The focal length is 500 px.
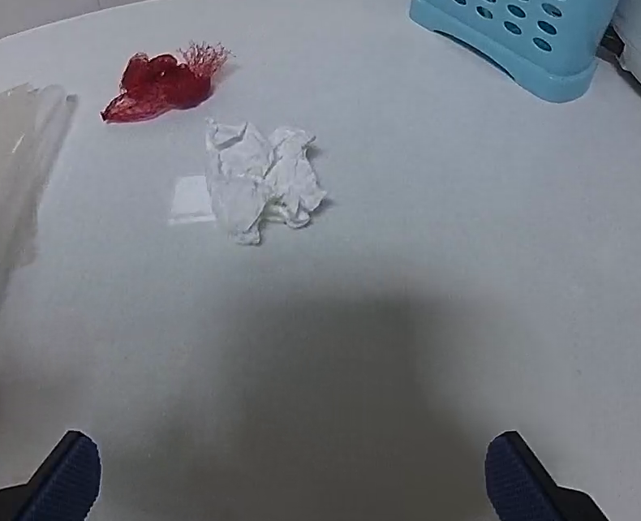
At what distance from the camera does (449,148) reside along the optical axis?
298 mm

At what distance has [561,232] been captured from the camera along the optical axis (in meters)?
0.26

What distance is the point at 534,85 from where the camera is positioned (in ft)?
1.08

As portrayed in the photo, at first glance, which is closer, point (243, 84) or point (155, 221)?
point (155, 221)

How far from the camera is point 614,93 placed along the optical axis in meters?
0.34

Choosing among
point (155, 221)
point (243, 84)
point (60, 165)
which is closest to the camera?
point (155, 221)

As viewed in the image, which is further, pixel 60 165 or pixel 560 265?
pixel 60 165

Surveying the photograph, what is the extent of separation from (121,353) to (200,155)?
0.431 ft

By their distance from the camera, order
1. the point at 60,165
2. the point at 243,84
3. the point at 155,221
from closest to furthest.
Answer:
the point at 155,221 < the point at 60,165 < the point at 243,84

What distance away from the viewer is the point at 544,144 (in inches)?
11.96

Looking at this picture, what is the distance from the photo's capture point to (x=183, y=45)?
0.36 metres

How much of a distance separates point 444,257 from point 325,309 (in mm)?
68

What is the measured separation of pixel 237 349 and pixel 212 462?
5.4 cm

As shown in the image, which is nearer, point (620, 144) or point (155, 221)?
point (155, 221)

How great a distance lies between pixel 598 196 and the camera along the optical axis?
280mm

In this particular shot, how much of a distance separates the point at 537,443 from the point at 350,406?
0.290 ft

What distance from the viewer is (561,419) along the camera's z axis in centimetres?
20.6

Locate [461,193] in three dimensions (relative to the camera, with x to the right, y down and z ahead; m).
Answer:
(0.081, -0.039, 0.277)

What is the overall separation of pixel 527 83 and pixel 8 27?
1.575 ft

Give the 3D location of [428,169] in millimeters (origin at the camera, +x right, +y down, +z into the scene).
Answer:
(63, -54, 288)

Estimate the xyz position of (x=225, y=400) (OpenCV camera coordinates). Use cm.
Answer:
(-4.2, 6.2, 21.2)

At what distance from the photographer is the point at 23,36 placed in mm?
401

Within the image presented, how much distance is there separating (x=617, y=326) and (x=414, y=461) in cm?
13.4
